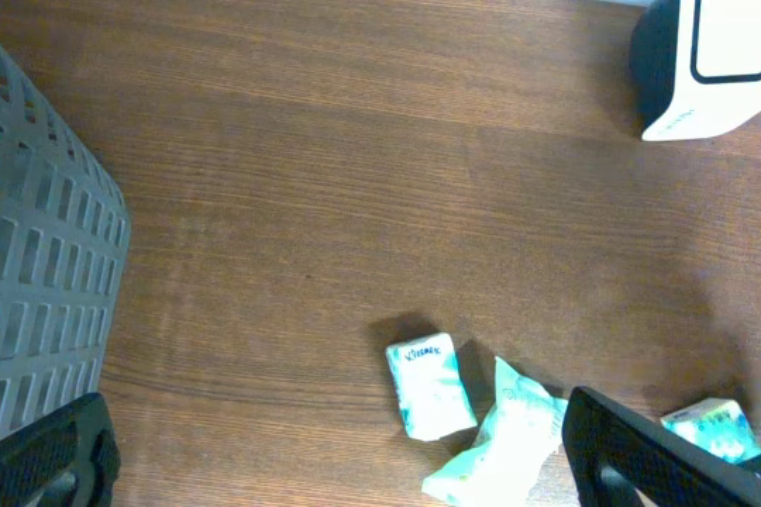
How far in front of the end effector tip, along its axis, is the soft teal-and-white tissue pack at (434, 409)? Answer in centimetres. Estimated 19 cm.
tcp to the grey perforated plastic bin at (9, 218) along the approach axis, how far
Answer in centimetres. It's 13 cm.
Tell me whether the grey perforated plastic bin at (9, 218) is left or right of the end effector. left
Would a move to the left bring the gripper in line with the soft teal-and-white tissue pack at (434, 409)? No
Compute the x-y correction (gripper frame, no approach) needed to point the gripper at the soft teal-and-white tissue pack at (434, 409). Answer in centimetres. Shift 7 cm right and 19 cm down.
